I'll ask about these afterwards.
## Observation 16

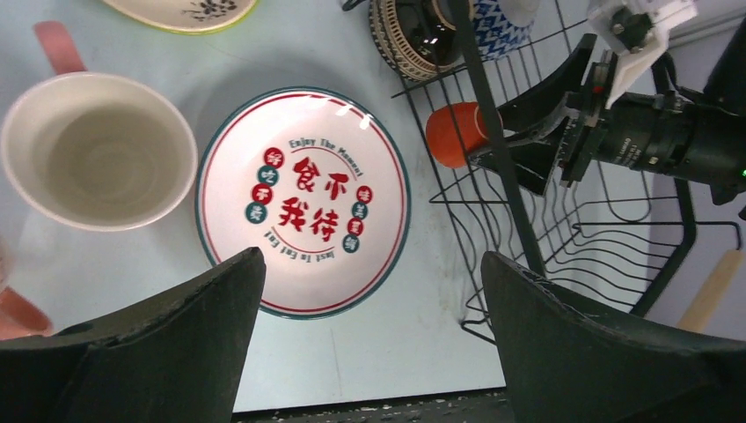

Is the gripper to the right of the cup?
Yes
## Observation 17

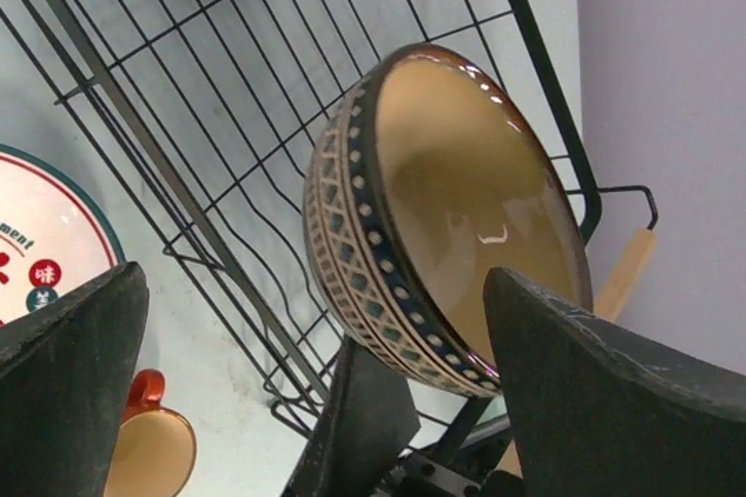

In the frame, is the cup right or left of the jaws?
Left
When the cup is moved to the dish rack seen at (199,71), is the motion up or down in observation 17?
Up
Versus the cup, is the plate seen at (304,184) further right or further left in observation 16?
Right
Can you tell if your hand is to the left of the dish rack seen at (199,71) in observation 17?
No
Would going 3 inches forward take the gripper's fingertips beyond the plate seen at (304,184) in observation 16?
No
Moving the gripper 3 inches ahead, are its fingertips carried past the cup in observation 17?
Yes
